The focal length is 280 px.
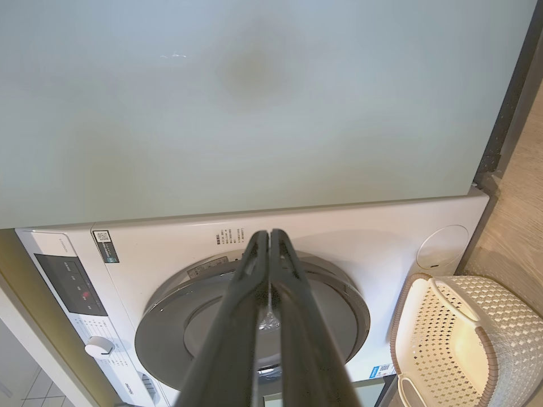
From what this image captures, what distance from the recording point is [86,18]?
28.9cm

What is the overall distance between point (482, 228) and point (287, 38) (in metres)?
0.519

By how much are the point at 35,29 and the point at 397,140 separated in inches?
18.49

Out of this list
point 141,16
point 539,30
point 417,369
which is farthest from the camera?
point 417,369

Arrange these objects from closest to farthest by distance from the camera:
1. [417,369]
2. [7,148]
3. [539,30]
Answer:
[7,148] → [539,30] → [417,369]

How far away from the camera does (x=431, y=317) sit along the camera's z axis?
61.1cm

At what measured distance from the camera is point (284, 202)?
1.440 feet

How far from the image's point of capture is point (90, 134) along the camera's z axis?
13.63 inches

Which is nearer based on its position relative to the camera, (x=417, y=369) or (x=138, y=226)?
(x=138, y=226)

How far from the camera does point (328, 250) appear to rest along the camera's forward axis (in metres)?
0.503

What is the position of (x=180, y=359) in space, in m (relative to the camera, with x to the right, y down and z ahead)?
(-0.181, 0.309, 0.543)

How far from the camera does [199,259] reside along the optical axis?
1.549 ft

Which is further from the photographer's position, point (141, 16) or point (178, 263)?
point (178, 263)

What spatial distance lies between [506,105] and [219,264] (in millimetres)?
519

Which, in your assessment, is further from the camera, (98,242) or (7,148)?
(98,242)

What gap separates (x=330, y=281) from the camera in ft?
1.572

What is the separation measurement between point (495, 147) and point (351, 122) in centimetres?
28.8

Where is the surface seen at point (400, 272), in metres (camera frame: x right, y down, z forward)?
(0.260, 0.140, 0.560)

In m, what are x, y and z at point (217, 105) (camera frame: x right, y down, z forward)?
(-0.070, -0.125, 0.355)

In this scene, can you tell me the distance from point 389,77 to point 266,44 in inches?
6.64

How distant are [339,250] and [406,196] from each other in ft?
0.486

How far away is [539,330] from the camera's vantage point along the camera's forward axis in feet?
1.341

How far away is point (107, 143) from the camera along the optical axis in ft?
1.166
